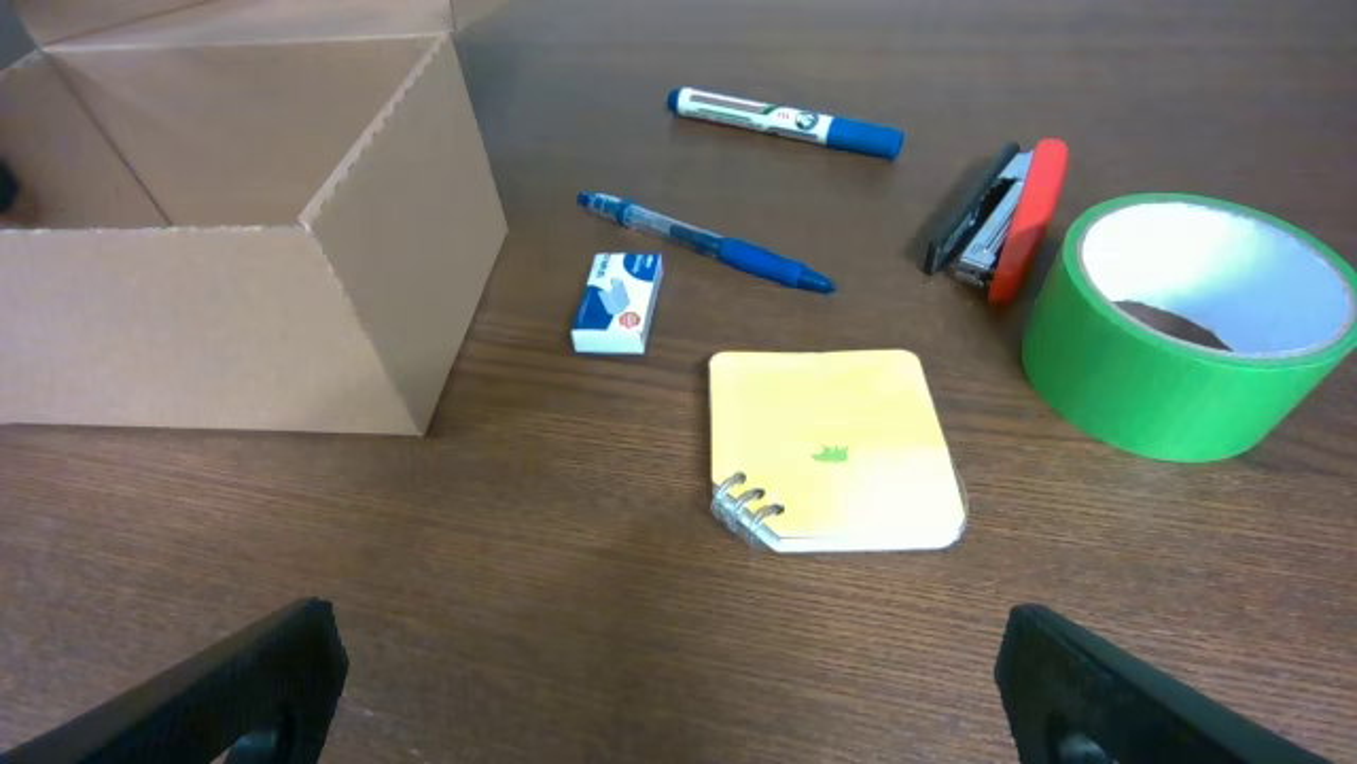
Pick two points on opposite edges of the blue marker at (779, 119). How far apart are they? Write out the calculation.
Real size: about 14.1 cm
Edges: (668, 97), (901, 145)
Size in pixels = sqrt((901 - 668)^2 + (145 - 97)^2) = 238 px
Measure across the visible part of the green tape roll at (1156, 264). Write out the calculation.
Real size: about 9.9 cm
Edges: (1134, 452), (1250, 209)
Size in pixels = sqrt((1250 - 1134)^2 + (452 - 209)^2) = 269 px
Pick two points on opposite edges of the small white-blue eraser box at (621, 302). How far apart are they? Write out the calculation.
Real size: about 3.0 cm
Edges: (586, 295), (653, 310)
Size in pixels = sqrt((653 - 586)^2 + (310 - 295)^2) = 69 px
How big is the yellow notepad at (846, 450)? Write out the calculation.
Real size: about 8.0 cm
Edges: (714, 453), (947, 449)
Size in pixels = sqrt((947 - 714)^2 + (453 - 449)^2) = 233 px
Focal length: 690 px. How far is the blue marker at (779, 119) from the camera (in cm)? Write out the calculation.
Depth = focal length * real size / size in pixels = 690 * 14.1 / 238 = 40.9 cm
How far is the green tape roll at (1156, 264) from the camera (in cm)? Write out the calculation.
Depth = focal length * real size / size in pixels = 690 * 9.9 / 269 = 25.4 cm
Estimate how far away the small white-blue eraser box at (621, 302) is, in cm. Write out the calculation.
Depth = focal length * real size / size in pixels = 690 * 3.0 / 69 = 30.0 cm
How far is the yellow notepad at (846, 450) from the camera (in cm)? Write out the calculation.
Depth = focal length * real size / size in pixels = 690 * 8.0 / 233 = 23.7 cm
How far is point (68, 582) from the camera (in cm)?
24.4
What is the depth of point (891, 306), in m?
0.301
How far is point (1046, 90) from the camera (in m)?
0.409
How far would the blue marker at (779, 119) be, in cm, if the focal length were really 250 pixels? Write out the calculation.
Depth = focal length * real size / size in pixels = 250 * 14.1 / 238 = 14.8 cm
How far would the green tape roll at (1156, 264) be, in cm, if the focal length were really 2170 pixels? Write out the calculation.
Depth = focal length * real size / size in pixels = 2170 * 9.9 / 269 = 79.9 cm
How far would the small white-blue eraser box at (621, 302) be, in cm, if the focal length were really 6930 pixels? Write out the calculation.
Depth = focal length * real size / size in pixels = 6930 * 3.0 / 69 = 301.3 cm
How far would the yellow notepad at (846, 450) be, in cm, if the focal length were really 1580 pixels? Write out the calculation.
Depth = focal length * real size / size in pixels = 1580 * 8.0 / 233 = 54.2 cm
